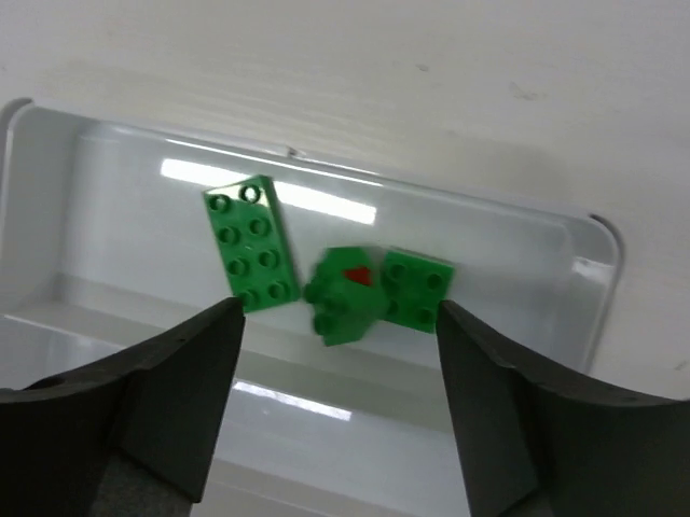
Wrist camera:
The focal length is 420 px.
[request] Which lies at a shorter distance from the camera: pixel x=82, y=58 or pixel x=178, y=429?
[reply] pixel x=178, y=429
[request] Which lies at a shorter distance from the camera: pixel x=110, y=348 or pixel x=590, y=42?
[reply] pixel x=590, y=42
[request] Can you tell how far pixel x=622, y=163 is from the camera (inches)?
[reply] approx. 7.6 inches
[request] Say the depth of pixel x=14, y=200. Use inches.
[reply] approx. 7.7 inches
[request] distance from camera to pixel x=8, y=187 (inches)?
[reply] approx. 7.5 inches
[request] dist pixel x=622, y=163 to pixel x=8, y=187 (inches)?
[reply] approx. 11.1 inches
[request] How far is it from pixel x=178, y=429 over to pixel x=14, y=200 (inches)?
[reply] approx. 6.6 inches
